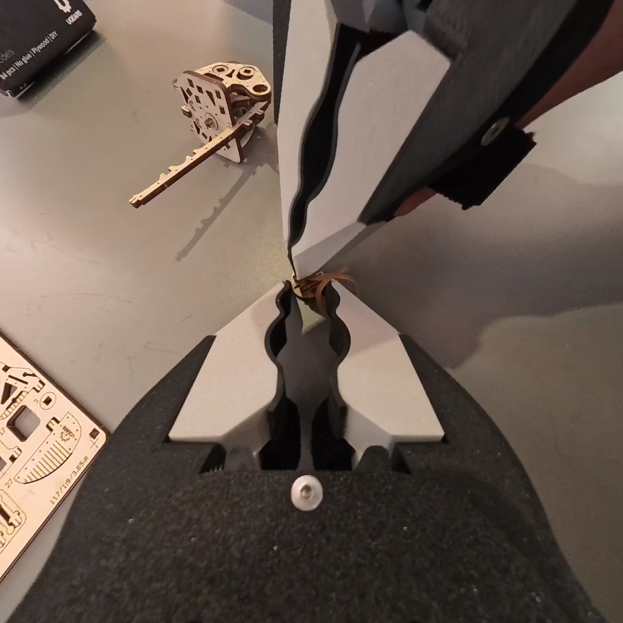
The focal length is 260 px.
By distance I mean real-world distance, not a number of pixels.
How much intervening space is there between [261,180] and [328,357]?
0.126 m

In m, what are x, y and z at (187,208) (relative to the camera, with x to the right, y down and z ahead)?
(-0.083, -0.069, 0.175)

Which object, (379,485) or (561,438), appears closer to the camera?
(379,485)

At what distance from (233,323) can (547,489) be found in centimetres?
16.2

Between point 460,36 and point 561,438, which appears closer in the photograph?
point 460,36

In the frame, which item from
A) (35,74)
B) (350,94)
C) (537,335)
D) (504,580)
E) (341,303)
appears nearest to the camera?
(504,580)

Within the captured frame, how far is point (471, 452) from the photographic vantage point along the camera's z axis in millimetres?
60

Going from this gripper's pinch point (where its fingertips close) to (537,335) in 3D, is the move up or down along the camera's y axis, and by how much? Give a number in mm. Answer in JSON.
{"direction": "down", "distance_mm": 27}

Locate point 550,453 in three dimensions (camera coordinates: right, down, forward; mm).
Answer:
(114, 68, 125)

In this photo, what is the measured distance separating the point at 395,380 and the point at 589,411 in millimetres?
126

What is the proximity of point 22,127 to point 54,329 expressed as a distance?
0.574 feet

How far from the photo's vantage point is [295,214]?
0.113 m

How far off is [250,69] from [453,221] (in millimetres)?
148

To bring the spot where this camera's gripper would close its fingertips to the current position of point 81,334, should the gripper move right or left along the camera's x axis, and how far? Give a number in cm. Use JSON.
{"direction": "left", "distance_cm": 13.8}

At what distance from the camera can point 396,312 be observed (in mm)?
148

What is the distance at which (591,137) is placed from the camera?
0.545ft

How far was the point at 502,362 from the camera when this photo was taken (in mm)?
137

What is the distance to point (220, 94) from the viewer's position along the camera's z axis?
142 millimetres

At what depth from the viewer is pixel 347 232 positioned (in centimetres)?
9.1

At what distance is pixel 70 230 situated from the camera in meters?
0.177

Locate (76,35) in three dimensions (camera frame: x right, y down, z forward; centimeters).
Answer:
(-18.7, -22.0, 20.8)

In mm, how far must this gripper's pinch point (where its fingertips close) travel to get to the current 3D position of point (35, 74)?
279

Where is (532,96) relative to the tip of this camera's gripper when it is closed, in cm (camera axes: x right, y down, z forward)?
(4.2, -2.6, -10.3)

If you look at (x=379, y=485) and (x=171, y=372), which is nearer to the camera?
(x=379, y=485)

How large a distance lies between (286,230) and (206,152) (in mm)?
77

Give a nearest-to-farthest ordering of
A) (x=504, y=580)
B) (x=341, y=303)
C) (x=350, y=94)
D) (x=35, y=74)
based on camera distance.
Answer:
(x=504, y=580) → (x=350, y=94) → (x=341, y=303) → (x=35, y=74)

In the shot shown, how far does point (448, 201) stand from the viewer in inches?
6.41
